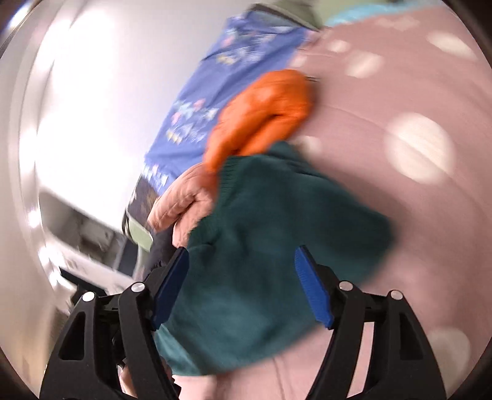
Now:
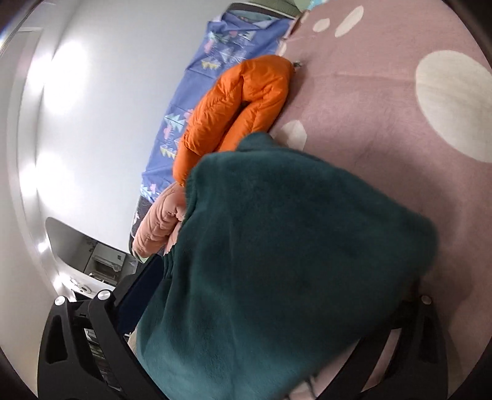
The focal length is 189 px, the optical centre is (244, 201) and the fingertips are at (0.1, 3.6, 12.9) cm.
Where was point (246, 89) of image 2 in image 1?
[279, 107]
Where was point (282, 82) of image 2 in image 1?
[308, 107]
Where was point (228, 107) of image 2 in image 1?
[261, 117]
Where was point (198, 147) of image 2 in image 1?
[230, 142]
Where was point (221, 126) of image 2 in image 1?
[250, 130]
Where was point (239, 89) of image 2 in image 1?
[273, 106]
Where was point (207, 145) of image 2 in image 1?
[237, 142]
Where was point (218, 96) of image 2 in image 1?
[256, 107]
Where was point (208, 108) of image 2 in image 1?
[245, 115]
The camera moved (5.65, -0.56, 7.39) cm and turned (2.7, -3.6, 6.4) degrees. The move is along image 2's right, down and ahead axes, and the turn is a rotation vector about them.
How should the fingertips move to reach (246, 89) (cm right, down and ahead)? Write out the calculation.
Same point in image 1: (279, 107)
Lens distortion: too large to triangulate
Depth by eye ≈ 21.8 cm
Right of the camera ≈ 0.2 cm
Down from the camera ≈ -14.6 cm
Offset = (right, down, depth) - fingertips = (0.2, -14.6, 21.8) - (0.1, 3.6, 12.9) = (0.1, -18.2, 8.9) cm
Between the fingers? no
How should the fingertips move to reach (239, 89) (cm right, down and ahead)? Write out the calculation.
Same point in image 1: (273, 106)
Lens distortion: too large to triangulate
Depth by eye ≈ 21.9 cm
Right of the camera ≈ -0.8 cm
Down from the camera ≈ -14.7 cm
Offset = (right, down, depth) - fingertips = (-0.8, -14.7, 21.9) - (0.1, 3.6, 12.9) = (-0.9, -18.3, 9.0) cm
Between the fingers? no
